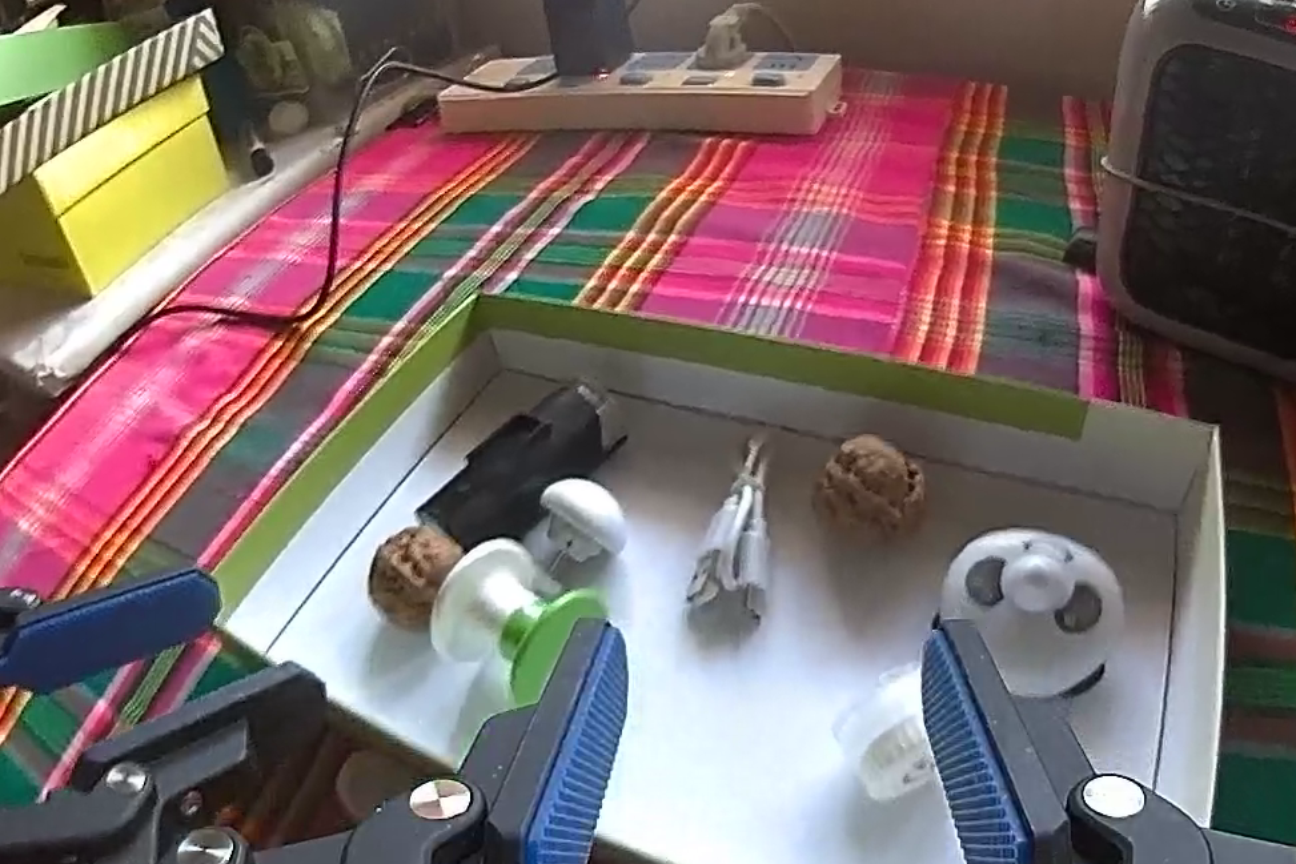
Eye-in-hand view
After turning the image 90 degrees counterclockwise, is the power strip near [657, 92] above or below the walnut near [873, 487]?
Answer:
below
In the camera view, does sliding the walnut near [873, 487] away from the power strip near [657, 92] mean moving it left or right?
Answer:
right
